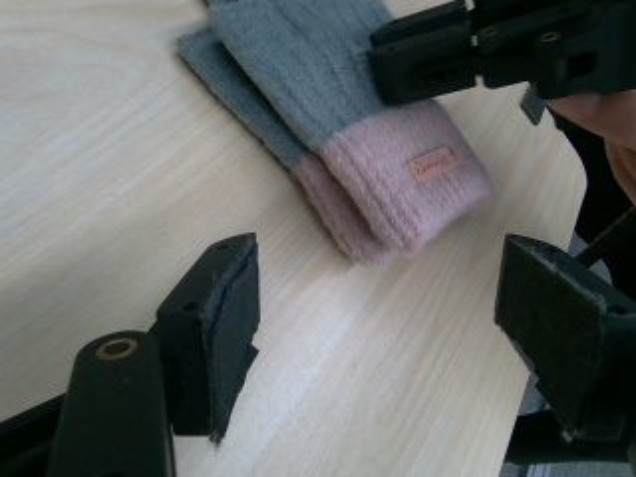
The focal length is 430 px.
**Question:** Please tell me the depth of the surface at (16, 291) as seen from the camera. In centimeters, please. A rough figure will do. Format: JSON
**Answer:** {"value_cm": 12}

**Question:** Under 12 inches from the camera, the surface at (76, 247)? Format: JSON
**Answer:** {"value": true}

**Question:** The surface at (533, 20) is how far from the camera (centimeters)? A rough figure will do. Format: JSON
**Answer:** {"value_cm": 14}

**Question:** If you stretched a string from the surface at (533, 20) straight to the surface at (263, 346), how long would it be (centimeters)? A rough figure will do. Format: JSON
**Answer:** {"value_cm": 14}

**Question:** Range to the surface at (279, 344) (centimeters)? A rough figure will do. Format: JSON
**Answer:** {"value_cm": 16}

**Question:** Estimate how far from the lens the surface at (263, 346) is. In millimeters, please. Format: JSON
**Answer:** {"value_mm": 153}

